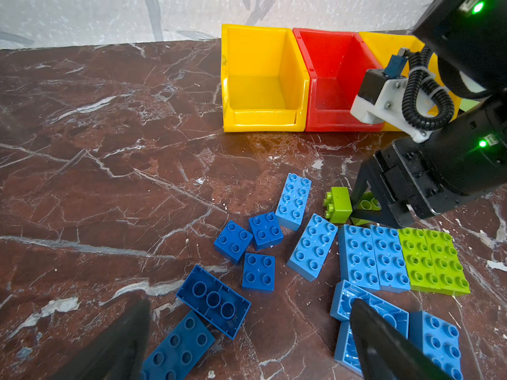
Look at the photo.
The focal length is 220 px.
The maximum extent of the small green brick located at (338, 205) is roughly 43 mm.
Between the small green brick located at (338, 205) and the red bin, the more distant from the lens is the red bin.
